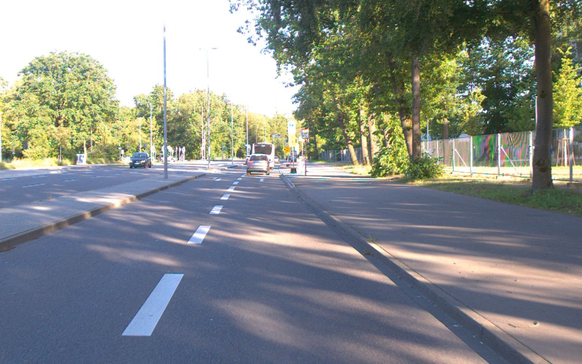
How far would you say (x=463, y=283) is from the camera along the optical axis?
7.33m

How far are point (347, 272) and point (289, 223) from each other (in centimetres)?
605

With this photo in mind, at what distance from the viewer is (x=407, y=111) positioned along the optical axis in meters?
32.2

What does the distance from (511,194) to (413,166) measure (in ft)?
38.0

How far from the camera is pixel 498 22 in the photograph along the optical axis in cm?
1719

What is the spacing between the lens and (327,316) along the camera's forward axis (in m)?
6.33

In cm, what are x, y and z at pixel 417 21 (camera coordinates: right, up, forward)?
(364, 439, 1841)

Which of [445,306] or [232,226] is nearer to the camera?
[445,306]

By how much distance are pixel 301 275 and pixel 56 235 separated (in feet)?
18.5

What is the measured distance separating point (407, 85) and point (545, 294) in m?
27.1

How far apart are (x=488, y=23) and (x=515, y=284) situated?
12.1 meters

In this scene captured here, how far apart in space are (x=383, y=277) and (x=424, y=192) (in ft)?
45.5

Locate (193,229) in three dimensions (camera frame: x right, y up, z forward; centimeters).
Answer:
(-202, -94, 1318)

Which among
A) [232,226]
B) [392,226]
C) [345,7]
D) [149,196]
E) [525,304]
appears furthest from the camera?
[149,196]

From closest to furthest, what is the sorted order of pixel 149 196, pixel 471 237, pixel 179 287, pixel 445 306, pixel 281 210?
pixel 445 306 → pixel 179 287 → pixel 471 237 → pixel 281 210 → pixel 149 196

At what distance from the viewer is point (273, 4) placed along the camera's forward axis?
15740mm

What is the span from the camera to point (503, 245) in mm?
9867

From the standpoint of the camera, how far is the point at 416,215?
1457 centimetres

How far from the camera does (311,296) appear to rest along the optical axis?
7.14 meters

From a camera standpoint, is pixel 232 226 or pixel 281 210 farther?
pixel 281 210

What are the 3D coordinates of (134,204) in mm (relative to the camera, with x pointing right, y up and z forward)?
(-4670, -658, 18867)

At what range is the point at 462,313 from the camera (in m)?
6.44

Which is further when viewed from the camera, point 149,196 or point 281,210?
point 149,196
